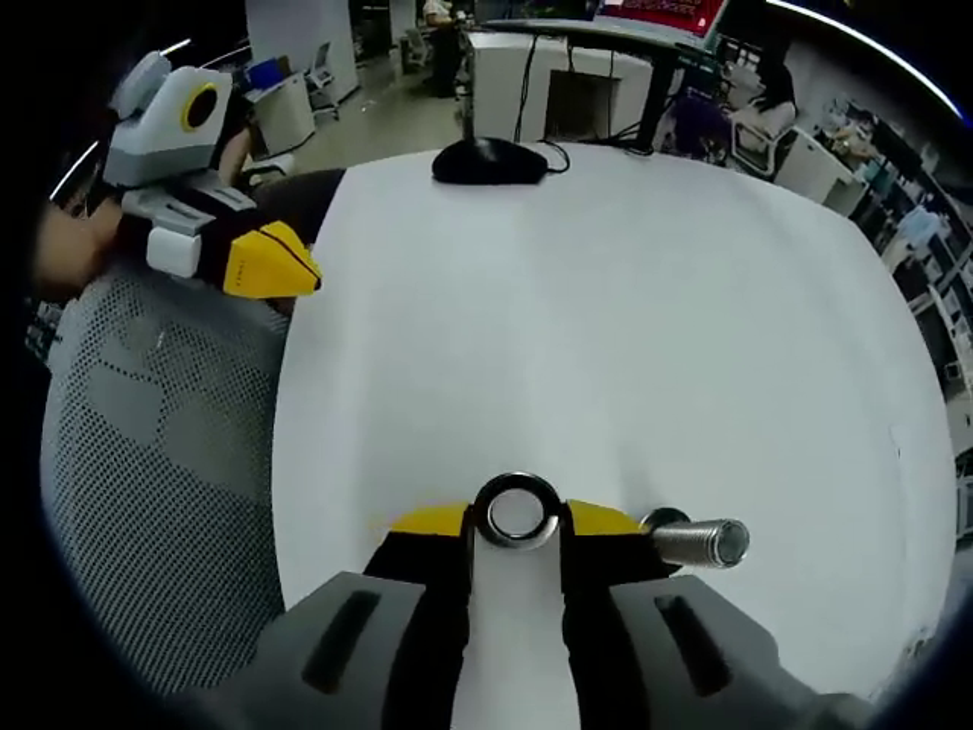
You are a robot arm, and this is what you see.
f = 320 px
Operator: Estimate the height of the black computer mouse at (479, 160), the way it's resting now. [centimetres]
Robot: 3.2 centimetres
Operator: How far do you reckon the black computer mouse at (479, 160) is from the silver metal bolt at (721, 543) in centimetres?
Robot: 33.3 centimetres
